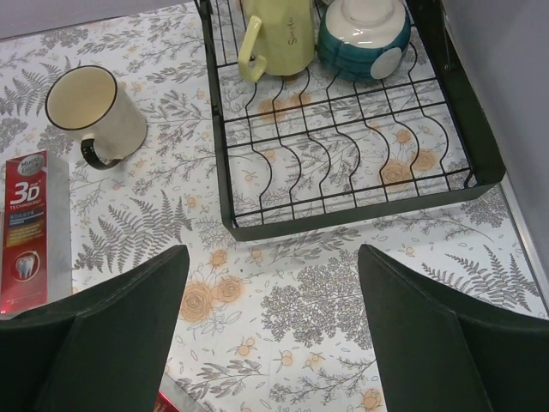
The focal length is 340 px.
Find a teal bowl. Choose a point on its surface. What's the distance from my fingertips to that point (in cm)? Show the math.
Where the fingertips would meet: pixel (271, 253), depth: about 14.9 cm
Teal bowl: pixel (364, 35), depth: about 38.0 cm
Forward = object depth - fingertip depth = 38.0 - 14.9 = 23.1 cm
Right of the fingertips: about 10.4 cm
Down from the fingertips: about -21.7 cm
Straight-line distance = sqrt(forward^2 + right^2 + down^2) = sqrt(23.1^2 + 10.4^2 + (-21.7)^2) = 33.4 cm
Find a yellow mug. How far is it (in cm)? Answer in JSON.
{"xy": [274, 39], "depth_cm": 38.5}
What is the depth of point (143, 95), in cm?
48.8
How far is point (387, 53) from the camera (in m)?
0.388
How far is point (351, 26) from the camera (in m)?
0.383
